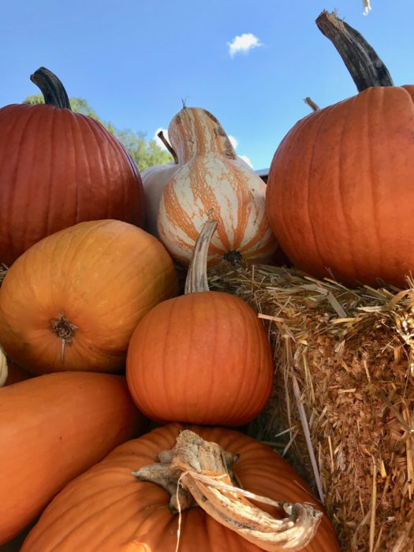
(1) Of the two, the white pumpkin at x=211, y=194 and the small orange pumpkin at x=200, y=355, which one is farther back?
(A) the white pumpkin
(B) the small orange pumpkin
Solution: A
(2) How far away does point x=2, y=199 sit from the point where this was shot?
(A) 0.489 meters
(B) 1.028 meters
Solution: B
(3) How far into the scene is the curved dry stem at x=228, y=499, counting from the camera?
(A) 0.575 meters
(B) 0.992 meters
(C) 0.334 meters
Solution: A
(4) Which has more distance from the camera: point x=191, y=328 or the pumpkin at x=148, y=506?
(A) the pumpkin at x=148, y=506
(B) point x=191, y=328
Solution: B
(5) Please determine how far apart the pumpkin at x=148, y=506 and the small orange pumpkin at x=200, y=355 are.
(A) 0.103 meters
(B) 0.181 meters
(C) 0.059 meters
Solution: B
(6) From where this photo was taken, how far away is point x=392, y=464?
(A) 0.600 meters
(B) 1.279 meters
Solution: A
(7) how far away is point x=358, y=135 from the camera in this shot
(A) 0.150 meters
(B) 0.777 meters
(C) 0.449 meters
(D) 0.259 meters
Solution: B
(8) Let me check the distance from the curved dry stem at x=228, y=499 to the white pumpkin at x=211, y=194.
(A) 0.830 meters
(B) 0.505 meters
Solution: B
